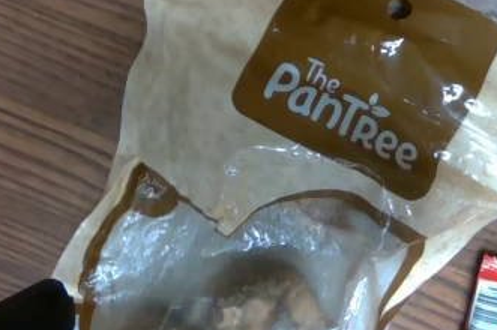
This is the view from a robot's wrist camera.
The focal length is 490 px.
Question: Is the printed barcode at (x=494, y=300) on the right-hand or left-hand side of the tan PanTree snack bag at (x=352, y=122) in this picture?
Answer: right

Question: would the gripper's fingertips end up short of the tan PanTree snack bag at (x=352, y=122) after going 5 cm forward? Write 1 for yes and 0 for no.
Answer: 1

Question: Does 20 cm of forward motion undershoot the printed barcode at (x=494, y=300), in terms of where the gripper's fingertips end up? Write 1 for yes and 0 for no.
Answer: 0

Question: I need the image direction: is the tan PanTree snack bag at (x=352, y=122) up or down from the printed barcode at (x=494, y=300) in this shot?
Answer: up

